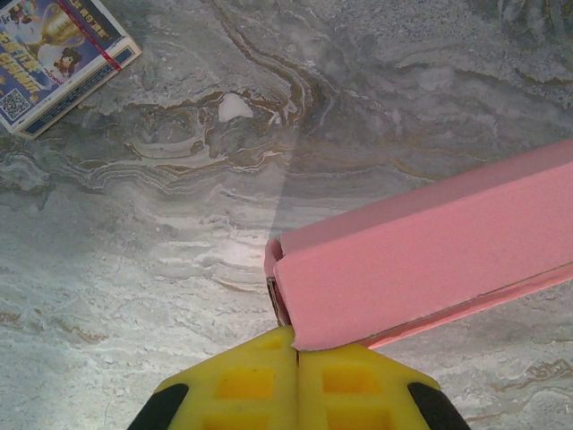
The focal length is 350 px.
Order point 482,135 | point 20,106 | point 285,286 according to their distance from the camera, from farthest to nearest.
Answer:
point 482,135 > point 20,106 > point 285,286

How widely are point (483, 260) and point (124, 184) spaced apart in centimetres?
20.3

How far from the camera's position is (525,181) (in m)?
0.090

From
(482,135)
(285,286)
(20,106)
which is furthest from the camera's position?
(482,135)

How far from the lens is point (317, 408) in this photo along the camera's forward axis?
0.184 ft

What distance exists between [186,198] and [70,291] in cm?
9.2

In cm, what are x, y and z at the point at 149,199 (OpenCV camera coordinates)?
(-8.9, -1.0, 21.9)

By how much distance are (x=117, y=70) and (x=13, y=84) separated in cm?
5.6

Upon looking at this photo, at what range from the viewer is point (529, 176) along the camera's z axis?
0.091 meters

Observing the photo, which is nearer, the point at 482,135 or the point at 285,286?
the point at 285,286

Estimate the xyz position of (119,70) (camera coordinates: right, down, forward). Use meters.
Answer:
(-0.108, -0.091, 0.219)

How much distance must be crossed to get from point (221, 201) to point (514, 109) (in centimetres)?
20.1

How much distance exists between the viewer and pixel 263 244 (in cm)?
22.2

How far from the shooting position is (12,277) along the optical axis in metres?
0.214

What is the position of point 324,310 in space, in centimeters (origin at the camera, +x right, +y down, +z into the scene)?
(0.8, 2.2, 8.2)

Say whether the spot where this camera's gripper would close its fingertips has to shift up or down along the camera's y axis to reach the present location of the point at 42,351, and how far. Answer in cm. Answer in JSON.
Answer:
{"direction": "down", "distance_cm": 4.9}

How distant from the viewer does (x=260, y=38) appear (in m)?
0.225

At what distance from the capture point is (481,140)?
0.229 meters

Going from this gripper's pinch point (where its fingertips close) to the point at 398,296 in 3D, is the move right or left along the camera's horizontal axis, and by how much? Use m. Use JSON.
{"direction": "right", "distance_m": 0.025}

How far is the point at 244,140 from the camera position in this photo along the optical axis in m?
0.223

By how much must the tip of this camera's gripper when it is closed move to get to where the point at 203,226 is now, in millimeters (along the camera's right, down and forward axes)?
(-56, -28, 127)

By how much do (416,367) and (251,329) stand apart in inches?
4.28

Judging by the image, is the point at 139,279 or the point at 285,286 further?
the point at 139,279

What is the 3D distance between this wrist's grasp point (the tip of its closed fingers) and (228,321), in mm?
136

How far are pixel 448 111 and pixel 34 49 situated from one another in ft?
0.835

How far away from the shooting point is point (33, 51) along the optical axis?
0.200m

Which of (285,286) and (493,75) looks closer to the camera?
(285,286)
